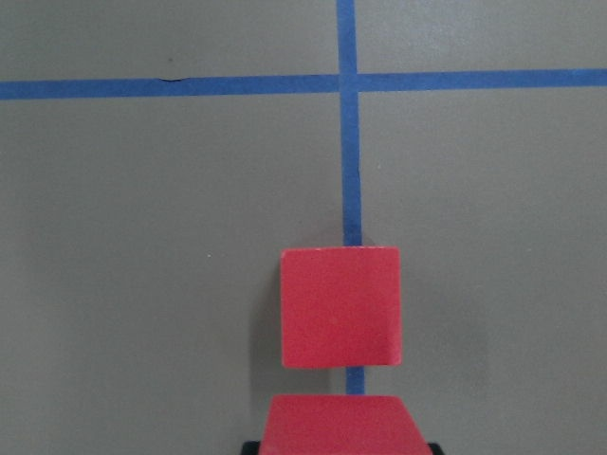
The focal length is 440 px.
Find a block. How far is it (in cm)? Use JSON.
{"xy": [340, 293], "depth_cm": 18.3}
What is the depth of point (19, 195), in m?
0.23
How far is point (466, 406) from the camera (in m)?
0.23
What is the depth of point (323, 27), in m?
0.24
